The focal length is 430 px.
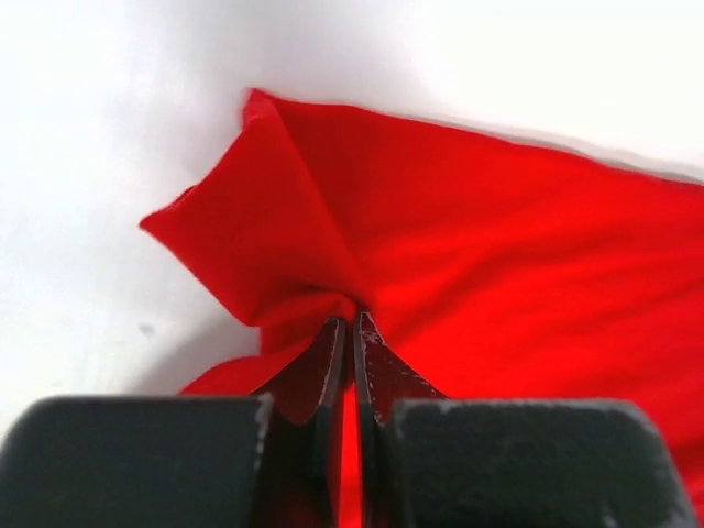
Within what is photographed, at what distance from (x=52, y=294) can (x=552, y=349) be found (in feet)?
0.706

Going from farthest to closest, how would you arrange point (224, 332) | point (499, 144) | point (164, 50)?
1. point (224, 332)
2. point (499, 144)
3. point (164, 50)

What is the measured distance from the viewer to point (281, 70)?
147 millimetres

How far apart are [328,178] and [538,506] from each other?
5.58 inches

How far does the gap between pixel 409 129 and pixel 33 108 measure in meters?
0.130

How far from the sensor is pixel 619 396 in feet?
0.694

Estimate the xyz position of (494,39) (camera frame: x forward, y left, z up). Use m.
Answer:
(0.149, -0.049, 0.081)

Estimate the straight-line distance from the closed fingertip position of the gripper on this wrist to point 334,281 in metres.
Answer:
0.018

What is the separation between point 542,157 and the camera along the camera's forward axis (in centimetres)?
16.5

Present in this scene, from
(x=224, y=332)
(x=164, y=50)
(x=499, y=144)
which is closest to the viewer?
(x=164, y=50)

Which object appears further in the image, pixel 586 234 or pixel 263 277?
pixel 586 234

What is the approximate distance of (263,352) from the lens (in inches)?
7.20

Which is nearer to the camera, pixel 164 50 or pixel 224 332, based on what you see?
pixel 164 50

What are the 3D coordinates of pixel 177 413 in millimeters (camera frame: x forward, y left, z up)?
(33, 14, -11)

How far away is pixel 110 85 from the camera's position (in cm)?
14.4

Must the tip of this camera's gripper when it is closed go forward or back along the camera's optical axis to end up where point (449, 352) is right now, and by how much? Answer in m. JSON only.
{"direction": "forward", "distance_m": 0.039}

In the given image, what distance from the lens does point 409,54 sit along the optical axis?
5.83 inches

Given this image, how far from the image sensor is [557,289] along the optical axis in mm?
186

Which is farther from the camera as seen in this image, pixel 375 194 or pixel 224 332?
pixel 224 332

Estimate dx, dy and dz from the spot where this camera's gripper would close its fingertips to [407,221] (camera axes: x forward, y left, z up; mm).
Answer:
(18, -22, 36)

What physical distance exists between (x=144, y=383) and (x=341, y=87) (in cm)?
15.0

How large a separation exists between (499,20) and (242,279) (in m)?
0.128

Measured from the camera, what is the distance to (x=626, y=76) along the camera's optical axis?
157 mm

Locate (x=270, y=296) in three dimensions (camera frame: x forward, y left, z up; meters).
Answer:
(0.163, 0.032, -0.010)

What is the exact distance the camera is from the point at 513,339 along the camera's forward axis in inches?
7.55

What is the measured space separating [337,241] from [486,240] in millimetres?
62

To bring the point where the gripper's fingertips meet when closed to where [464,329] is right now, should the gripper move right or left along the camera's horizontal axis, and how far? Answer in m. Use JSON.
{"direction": "right", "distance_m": 0.049}
